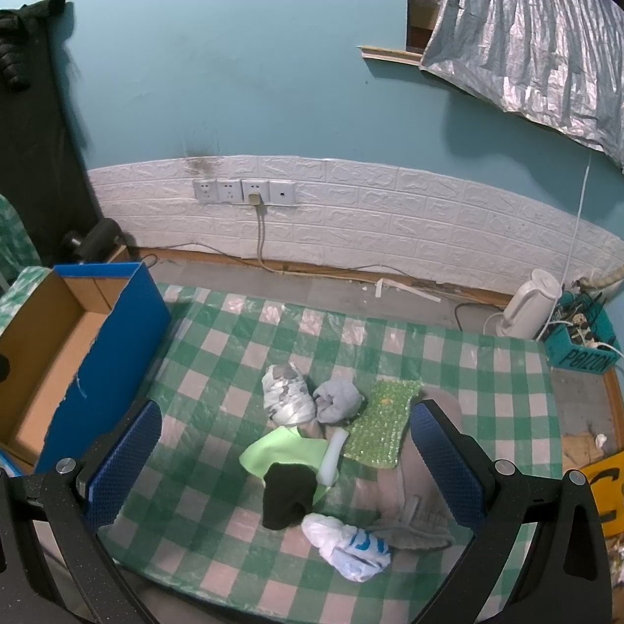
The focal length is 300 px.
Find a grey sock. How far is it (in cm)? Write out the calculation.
Position in the image: (337, 400)
Edge pixels: (316, 418), (355, 386)
Size in pixels = sqrt((355 - 316)**2 + (418 - 386)**2) = 50 px
Real size ~ 5.6 cm
Distance = focal length * real size / size in pixels = 300 * 5.6 / 50 = 33.6 cm
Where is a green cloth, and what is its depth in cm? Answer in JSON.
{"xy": [284, 454], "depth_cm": 29.5}
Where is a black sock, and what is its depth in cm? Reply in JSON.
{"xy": [289, 496], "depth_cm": 25.4}
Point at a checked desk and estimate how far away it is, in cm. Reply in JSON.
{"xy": [221, 344], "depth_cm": 41.6}
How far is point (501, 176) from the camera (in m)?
0.611
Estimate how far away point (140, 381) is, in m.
0.373
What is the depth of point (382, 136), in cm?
65.2
